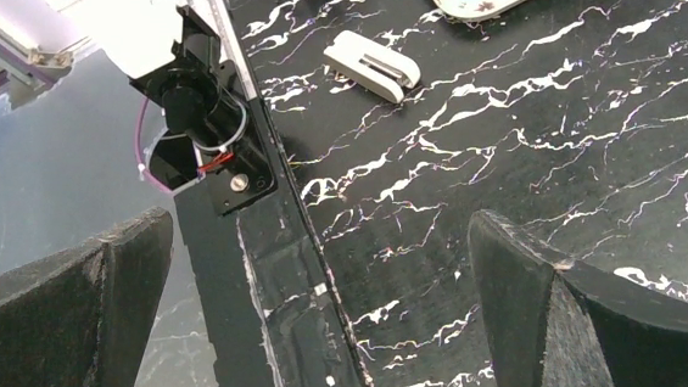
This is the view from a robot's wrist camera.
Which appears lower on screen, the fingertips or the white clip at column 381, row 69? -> The fingertips
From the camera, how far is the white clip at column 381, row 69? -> 523 mm
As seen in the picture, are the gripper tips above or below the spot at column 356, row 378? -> Above
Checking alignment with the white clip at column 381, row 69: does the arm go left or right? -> Right
